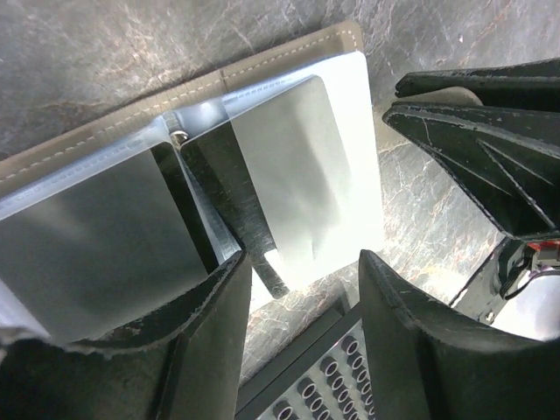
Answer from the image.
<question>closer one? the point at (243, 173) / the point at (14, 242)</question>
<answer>Looks like the point at (14, 242).</answer>
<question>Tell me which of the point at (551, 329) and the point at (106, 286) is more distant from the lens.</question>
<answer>My answer is the point at (551, 329).</answer>
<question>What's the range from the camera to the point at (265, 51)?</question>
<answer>It's roughly 134 millimetres from the lens.</answer>
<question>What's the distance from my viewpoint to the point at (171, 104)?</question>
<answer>The depth is 123 millimetres.</answer>
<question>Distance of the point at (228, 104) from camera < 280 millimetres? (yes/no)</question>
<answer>yes</answer>
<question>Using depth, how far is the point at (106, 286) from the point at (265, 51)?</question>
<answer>Just about 95 millimetres.</answer>
